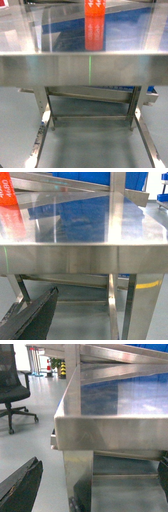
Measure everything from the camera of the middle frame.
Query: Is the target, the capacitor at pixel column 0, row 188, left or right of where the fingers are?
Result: Left
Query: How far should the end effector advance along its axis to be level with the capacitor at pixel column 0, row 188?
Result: About 28.8 cm
